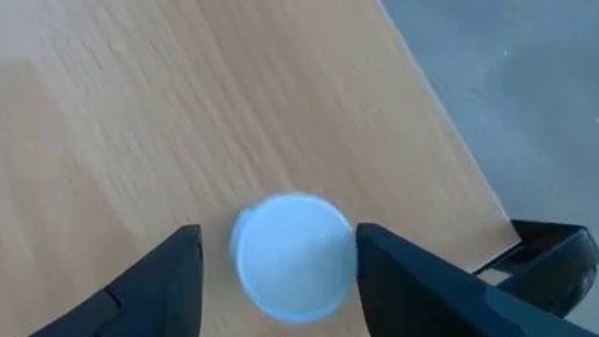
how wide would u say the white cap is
Around 2.5 cm, I'd say.

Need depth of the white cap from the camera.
It's roughly 10.3 cm from the lens.

